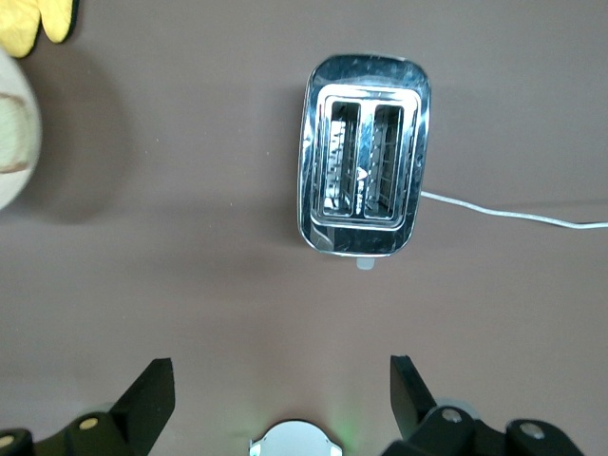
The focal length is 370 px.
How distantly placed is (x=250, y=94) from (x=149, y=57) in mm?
175

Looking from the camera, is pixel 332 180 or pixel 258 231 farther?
pixel 258 231

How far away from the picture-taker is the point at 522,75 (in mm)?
597

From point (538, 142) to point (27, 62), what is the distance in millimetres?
866

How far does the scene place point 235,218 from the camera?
65.1cm

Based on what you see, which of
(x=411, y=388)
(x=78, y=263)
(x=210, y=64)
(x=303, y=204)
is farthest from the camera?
(x=78, y=263)

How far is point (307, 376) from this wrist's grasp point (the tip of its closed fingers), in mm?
595

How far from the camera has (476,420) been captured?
0.335 ft

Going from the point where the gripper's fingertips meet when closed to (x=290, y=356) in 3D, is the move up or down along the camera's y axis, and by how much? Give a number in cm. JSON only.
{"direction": "down", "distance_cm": 18.5}

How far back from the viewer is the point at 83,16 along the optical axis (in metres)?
0.589

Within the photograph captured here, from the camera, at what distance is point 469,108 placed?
0.610 m

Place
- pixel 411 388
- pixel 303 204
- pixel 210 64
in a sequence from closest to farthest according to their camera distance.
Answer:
pixel 411 388 < pixel 303 204 < pixel 210 64

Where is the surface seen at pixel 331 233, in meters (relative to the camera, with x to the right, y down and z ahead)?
(0.032, 0.005, 0.473)

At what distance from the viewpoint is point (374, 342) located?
69.8 centimetres

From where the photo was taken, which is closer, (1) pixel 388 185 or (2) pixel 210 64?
(1) pixel 388 185

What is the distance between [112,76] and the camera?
1.986ft

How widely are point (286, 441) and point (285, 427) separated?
29mm

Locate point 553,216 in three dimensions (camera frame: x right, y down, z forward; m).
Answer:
(0.437, -0.024, 0.644)

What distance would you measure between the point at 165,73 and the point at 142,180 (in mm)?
183

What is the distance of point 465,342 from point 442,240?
20.7cm

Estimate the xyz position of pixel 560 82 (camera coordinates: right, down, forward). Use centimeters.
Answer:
(41.9, -24.3, 59.9)

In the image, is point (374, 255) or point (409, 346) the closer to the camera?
point (374, 255)

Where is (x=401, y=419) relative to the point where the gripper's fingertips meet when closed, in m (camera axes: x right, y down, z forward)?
(0.045, 0.008, -0.034)

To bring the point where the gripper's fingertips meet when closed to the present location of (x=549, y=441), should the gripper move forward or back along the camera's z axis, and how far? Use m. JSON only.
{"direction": "back", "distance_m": 0.073}

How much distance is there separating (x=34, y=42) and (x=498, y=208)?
32.54 inches

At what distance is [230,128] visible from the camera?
0.620m

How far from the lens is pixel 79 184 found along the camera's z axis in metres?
0.643
